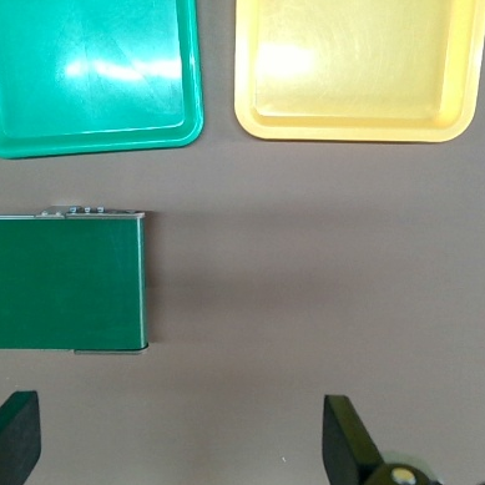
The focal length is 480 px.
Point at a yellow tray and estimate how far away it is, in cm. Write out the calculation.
Location: (362, 23)
Opposite edges: (237, 36), (483, 36)
Span in the image = 483 - 237 = 246 px
Physical span ~ 26.3 cm
Depth = focal length * physical span / span in the image = 480 * 26.3 / 246 = 51.3 cm
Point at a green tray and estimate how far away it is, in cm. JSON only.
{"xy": [80, 26], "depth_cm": 53.2}
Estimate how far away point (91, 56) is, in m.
0.539
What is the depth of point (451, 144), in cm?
55.8
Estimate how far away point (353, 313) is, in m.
0.604
